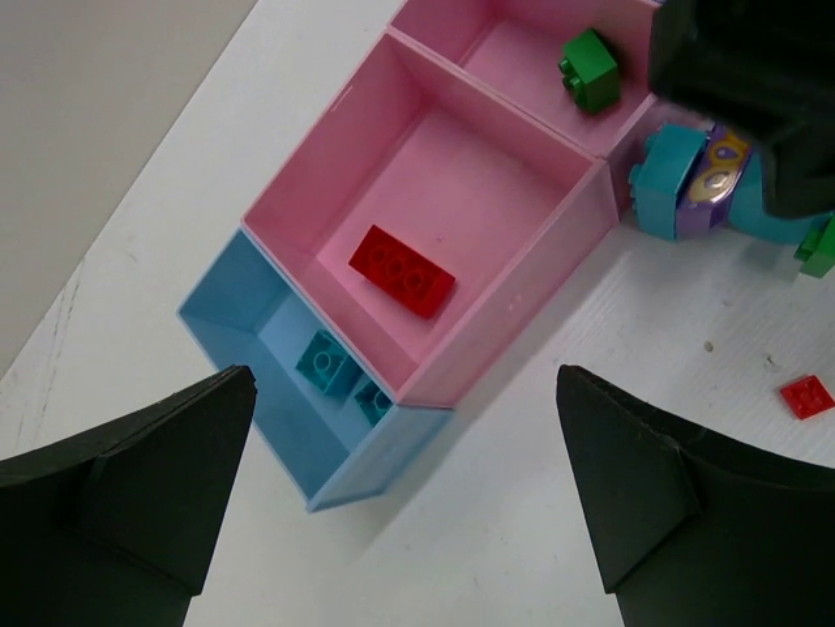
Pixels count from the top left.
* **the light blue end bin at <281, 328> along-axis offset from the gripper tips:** 15.5 centimetres
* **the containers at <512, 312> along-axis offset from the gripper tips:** 9.6 centimetres
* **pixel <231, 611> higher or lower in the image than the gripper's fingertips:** Lower
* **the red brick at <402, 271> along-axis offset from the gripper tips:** 14.7 centimetres
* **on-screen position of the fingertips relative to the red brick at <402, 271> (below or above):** Below
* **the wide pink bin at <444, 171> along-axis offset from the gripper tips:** 21.5 centimetres
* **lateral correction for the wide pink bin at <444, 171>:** Right: 2.2 centimetres
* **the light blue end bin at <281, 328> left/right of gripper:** Left
